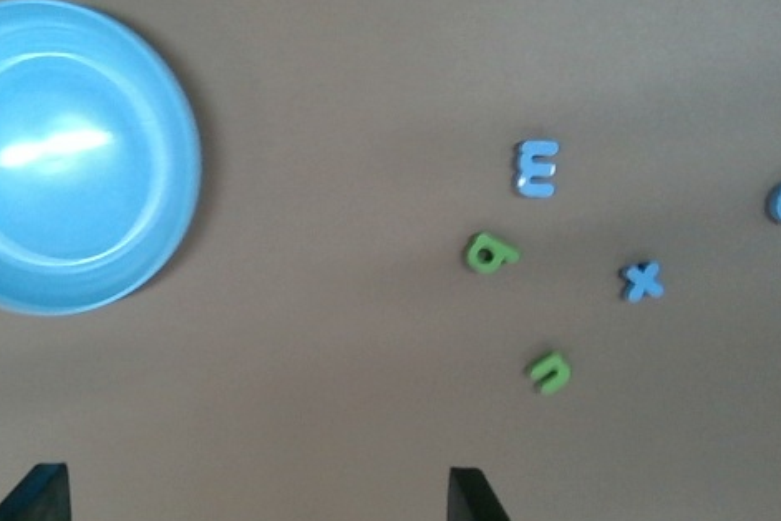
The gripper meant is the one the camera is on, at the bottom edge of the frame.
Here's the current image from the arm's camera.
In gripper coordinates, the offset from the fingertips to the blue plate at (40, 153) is 16 cm to the left, 11 cm up and 27 cm forward.
